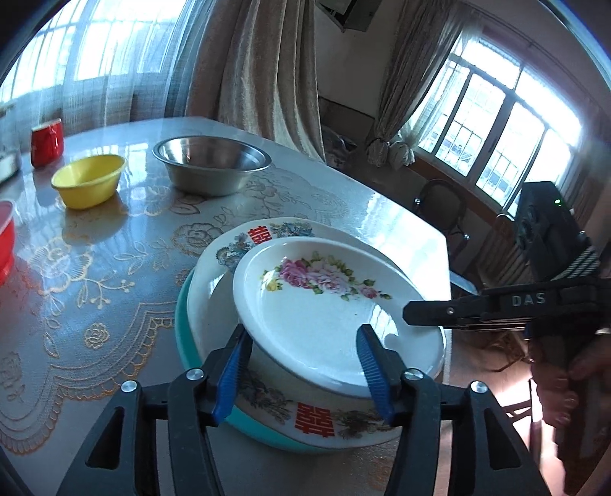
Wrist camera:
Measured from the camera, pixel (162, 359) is 12.7 cm away.
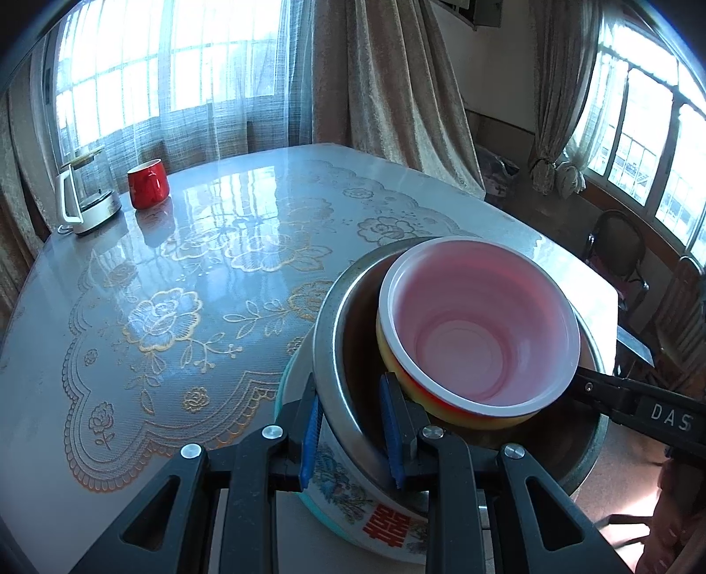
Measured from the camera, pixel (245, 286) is 26.3 cm away.
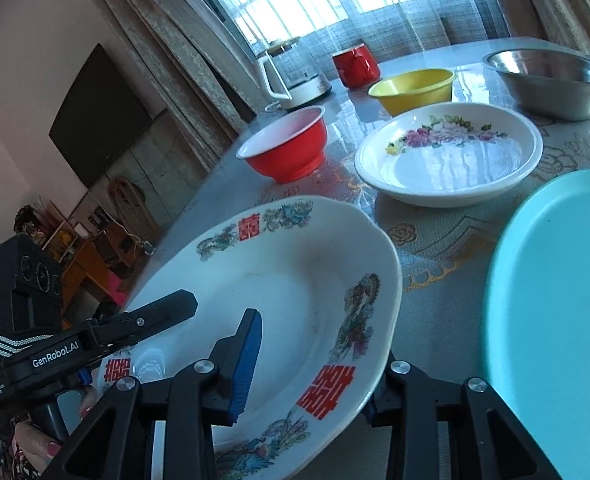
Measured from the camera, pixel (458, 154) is 18.4 cm away.
